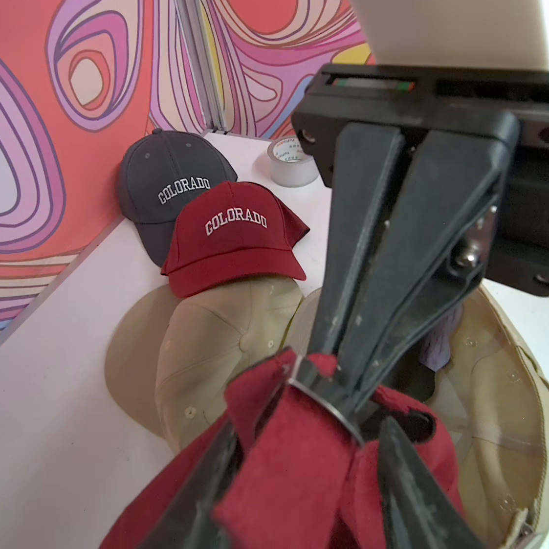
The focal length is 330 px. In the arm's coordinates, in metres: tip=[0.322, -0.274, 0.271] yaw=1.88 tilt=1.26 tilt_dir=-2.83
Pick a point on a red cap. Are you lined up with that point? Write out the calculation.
Red cap: at (236, 234)
Going straight down, the gripper lands at: (317, 548)
Offset right in the image ≈ -0.094 m
Offset up in the image ≈ 0.275 m
Image right, in the arm's axes = (cos(yaw), sin(yaw)) = (cos(1.88), sin(1.88)) = (-0.304, 0.953)
Image up, in the arm's axes = (-sin(yaw), cos(yaw)) = (-0.953, -0.304)
Move = offset right * image right + offset up * image up = -0.094 * (-0.304, 0.953) + 0.275 * (-0.953, -0.304) = (-0.233, -0.173) m
Goal = tip + move = (0.322, -0.274) + (-0.233, -0.173) = (0.089, -0.447) m
Length of the move = sqrt((-0.233)^2 + (-0.173)^2) = 0.290 m
Lined up (within 0.02 m)? 0.290 >= 0.02, so no
